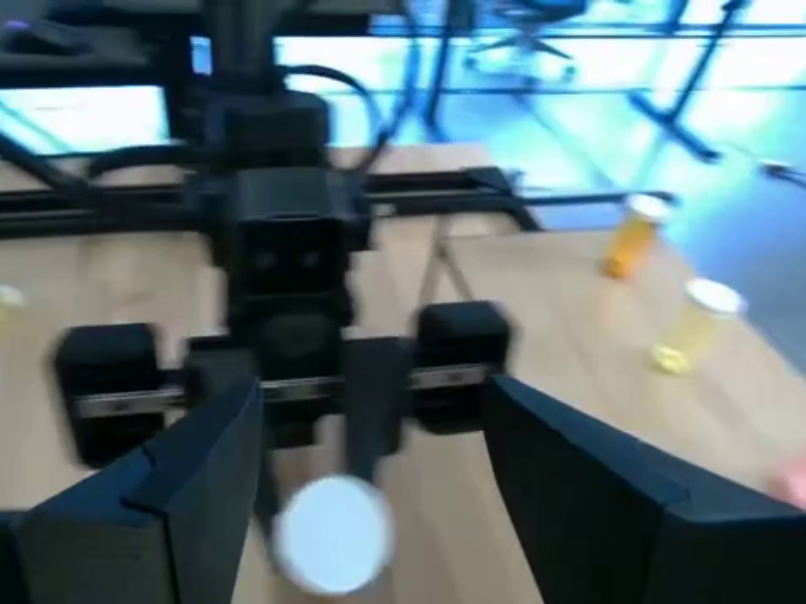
(1) If the gripper moves 6 inches in the direction it points, is it still short of the yellow bottle at column 715, row 303, or not?
Options: Yes | No
Solution: Yes
(2) If the gripper were to line up with the yellow bottle at column 715, row 303, would it shift left or right?
Options: left | right
Solution: right
